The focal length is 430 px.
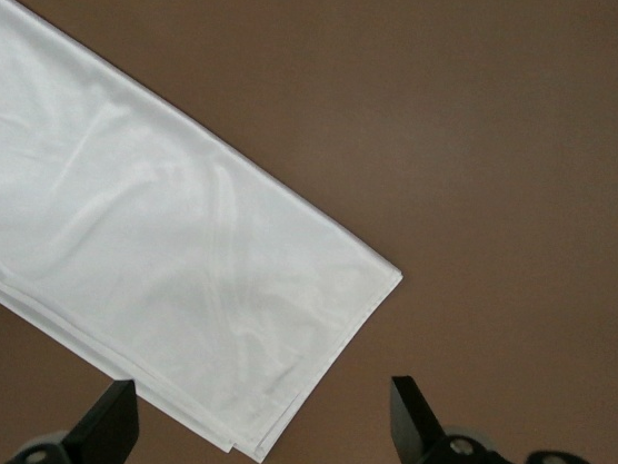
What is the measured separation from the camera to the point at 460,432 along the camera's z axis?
0.613 metres

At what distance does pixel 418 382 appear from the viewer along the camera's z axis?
0.605 meters

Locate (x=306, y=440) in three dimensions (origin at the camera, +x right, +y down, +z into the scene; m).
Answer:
(-0.004, 0.296, 0.613)

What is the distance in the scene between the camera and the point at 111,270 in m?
0.582

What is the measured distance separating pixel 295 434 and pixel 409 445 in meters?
0.537

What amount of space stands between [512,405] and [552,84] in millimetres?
439

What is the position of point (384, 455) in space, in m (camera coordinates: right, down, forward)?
(0.106, 0.318, 0.616)

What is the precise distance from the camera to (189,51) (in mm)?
558

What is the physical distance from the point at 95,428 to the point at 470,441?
9.8 cm

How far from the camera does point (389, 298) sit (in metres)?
0.593

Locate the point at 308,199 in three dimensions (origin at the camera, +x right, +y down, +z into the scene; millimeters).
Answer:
(-1, -43, 579)

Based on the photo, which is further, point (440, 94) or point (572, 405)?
point (572, 405)

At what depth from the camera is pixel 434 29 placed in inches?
22.01

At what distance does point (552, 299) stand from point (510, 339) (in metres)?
0.079

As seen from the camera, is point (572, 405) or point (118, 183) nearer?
point (118, 183)

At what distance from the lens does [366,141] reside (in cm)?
57.2

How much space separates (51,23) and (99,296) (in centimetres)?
37.0

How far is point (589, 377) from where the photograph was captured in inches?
23.87

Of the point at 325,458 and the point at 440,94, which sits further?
the point at 325,458

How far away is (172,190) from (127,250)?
0.105 meters

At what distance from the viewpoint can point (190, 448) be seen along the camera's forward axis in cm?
61.2
